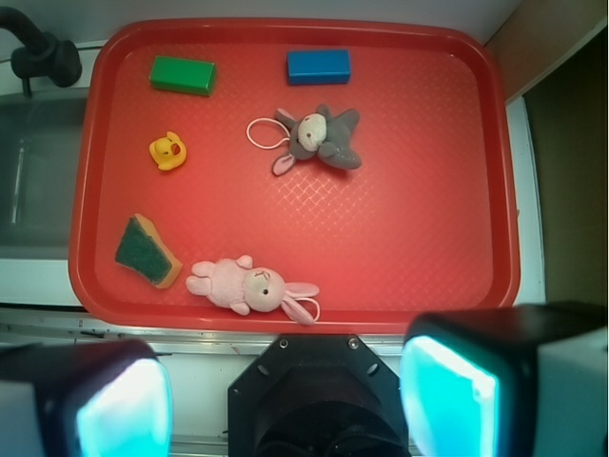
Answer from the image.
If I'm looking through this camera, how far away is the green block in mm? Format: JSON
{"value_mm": 299}
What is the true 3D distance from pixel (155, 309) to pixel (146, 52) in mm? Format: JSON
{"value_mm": 262}
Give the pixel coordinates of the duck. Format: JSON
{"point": [167, 152]}
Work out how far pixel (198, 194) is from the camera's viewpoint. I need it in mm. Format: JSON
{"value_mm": 295}
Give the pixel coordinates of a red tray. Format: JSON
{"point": [475, 171]}
